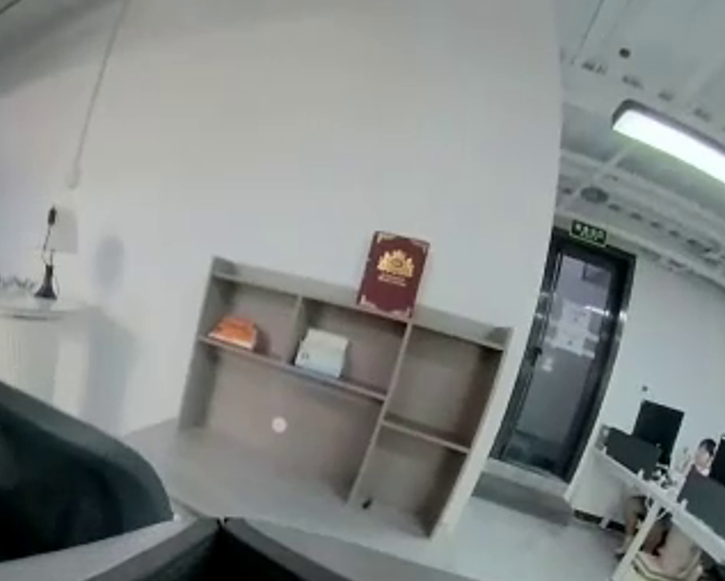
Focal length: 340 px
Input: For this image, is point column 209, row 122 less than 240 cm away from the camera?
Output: Yes
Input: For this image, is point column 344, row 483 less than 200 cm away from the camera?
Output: Yes
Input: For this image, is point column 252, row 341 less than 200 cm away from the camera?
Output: Yes
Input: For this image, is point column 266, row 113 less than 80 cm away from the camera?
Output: No
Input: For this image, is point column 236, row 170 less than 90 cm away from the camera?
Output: No
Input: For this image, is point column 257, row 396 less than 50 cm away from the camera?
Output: No
